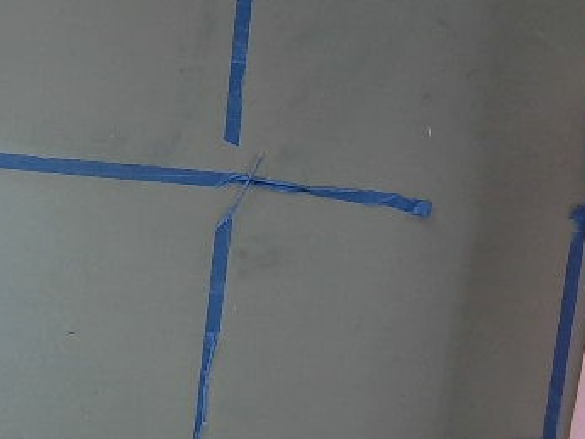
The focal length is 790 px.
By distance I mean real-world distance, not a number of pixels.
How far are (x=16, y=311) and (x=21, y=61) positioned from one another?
16.0cm

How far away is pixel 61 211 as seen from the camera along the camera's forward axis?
19.32 inches

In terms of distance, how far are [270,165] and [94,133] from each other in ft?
0.375

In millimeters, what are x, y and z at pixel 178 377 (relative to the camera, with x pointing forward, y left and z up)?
(517, 75, -103)

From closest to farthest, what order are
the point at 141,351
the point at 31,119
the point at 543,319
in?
the point at 31,119 → the point at 141,351 → the point at 543,319

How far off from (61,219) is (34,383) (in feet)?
0.360

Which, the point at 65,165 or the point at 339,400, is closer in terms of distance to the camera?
the point at 65,165

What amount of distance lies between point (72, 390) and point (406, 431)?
0.223 metres

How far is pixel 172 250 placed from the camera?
50.5cm

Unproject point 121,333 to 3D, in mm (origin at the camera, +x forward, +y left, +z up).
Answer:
(507, 111, -74)

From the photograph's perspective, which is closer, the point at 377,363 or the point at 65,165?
the point at 65,165

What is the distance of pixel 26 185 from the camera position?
48.5 cm

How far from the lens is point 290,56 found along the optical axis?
0.499 m

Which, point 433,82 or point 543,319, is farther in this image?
point 543,319

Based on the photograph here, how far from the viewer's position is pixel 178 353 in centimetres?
51.5

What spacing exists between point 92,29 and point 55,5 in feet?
0.089

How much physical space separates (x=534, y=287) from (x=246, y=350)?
19.5cm

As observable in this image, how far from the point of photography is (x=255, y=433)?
1.738ft

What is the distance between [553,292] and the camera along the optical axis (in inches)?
21.56

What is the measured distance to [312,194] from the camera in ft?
1.685

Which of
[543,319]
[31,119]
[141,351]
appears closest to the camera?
[31,119]

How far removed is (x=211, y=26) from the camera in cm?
48.9

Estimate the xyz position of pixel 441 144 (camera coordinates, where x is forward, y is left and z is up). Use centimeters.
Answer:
(52.2, -9.6, 4.9)
